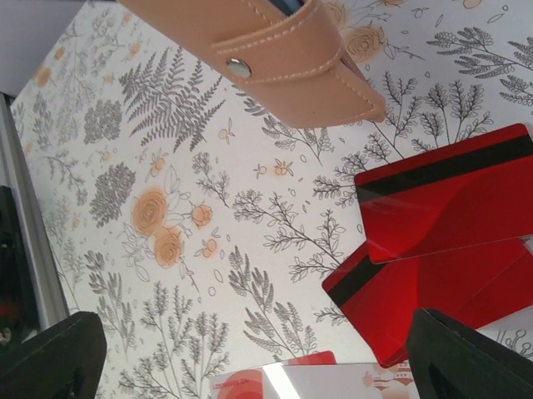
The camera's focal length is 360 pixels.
Input: If this image were projected onto a thin screen and watched from behind the screen, would the red card at (465, 195) appear to the left or right of the metal stud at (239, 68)?
Output: left
Input: Were the wrist camera rolled upside down about its lens axis, would the metal stud show up to the left or right of the red card at (465, 195)?
Output: right
